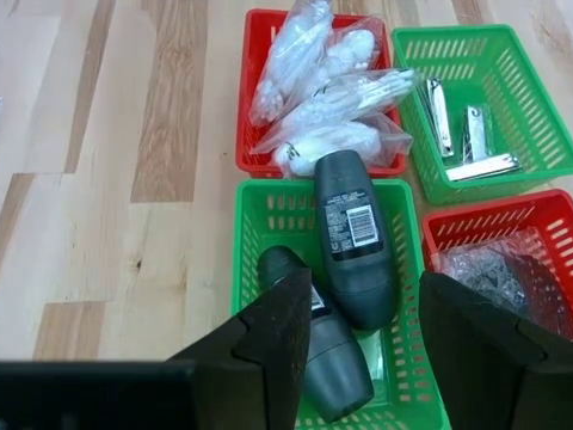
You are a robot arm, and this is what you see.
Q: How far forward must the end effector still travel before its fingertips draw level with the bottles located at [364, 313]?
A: 10.8 cm along the approach axis.
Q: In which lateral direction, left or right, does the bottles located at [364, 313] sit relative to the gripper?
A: The bottles located at [364, 313]? right.
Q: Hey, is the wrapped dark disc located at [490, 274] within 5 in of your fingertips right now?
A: no
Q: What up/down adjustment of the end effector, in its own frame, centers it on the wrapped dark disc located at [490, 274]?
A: Move 6.5 cm down.
